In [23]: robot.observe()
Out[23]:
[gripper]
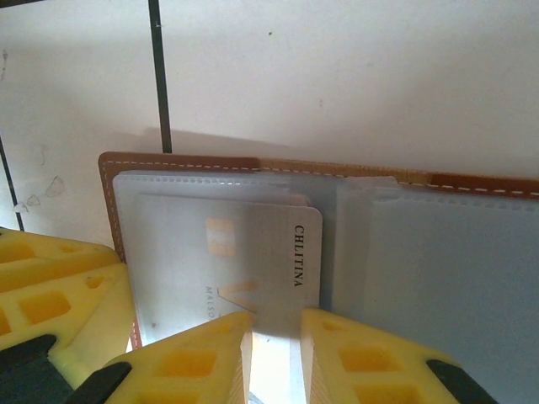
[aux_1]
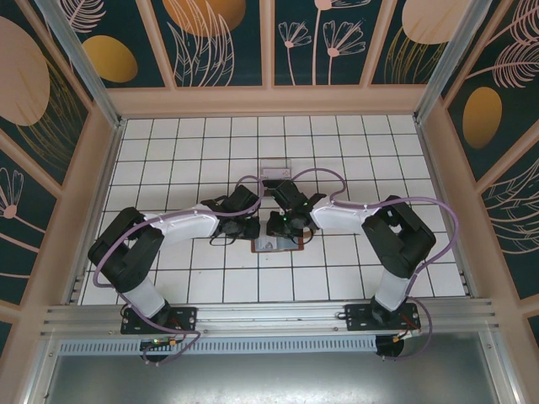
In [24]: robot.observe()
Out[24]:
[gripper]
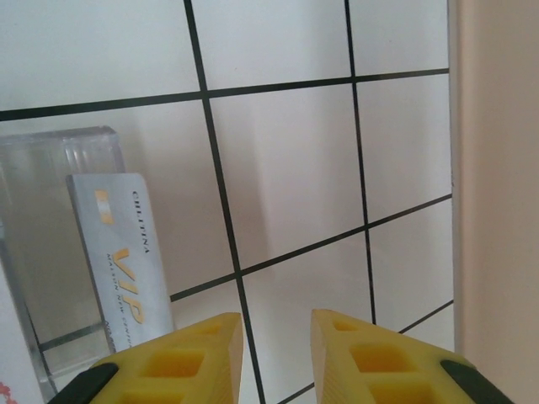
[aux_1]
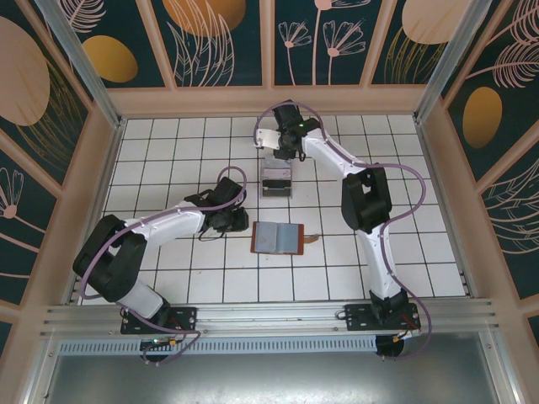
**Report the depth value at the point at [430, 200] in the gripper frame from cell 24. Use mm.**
267 millimeters

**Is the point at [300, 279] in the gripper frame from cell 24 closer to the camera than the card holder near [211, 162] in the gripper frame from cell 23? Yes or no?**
no

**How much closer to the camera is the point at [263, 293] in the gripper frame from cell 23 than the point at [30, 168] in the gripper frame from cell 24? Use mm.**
44 millimeters

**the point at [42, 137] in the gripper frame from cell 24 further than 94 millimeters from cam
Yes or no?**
yes

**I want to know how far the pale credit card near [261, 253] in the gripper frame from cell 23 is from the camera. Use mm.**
87 millimeters

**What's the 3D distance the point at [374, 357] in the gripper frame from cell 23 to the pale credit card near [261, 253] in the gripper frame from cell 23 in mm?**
36 millimeters

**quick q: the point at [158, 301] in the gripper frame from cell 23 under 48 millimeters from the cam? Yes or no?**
no

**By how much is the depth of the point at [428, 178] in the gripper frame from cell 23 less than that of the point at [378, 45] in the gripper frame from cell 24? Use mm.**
144 millimeters

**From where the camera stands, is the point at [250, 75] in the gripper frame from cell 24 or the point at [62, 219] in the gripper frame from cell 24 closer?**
the point at [62, 219] in the gripper frame from cell 24

